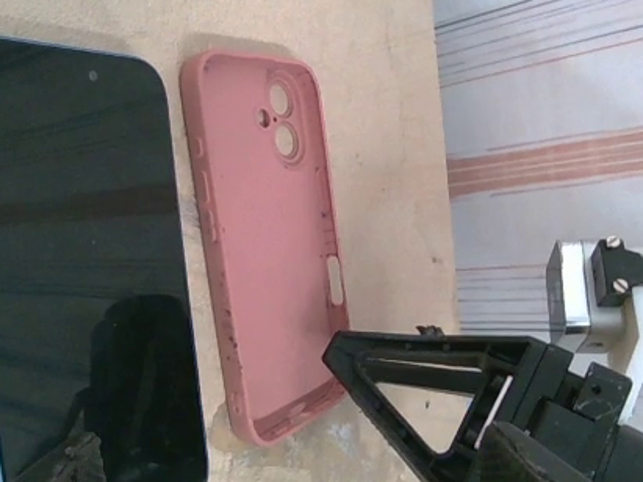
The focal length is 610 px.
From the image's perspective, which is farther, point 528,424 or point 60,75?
point 528,424

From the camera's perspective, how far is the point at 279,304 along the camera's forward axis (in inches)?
10.05

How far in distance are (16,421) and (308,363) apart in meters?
0.14

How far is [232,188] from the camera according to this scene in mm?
237

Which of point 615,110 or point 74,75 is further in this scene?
point 615,110

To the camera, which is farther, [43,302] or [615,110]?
[615,110]

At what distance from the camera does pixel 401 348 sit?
9.49 inches

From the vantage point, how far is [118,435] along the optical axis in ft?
0.58

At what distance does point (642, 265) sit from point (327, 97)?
6.10 inches

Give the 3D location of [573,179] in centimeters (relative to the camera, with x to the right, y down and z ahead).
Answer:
(17.6, -4.3, 43.9)

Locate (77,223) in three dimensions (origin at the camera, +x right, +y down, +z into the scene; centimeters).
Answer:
(-6.9, -0.5, 16.9)

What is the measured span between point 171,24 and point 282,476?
18.2 cm

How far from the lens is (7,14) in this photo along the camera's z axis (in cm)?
16.4

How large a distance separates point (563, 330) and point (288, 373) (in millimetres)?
113

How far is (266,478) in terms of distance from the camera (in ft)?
0.79

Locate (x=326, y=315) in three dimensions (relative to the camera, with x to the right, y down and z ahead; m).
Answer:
(0.002, 0.034, 0.284)

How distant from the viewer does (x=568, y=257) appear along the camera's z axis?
259mm

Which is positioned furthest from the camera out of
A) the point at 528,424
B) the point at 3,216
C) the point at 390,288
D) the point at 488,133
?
the point at 488,133

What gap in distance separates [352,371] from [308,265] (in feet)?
0.18

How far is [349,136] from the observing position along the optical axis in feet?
1.03

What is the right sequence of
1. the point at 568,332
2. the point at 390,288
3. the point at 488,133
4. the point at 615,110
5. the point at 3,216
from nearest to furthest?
1. the point at 3,216
2. the point at 568,332
3. the point at 390,288
4. the point at 615,110
5. the point at 488,133

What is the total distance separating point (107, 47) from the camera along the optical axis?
7.55 inches

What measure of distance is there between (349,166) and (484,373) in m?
0.13
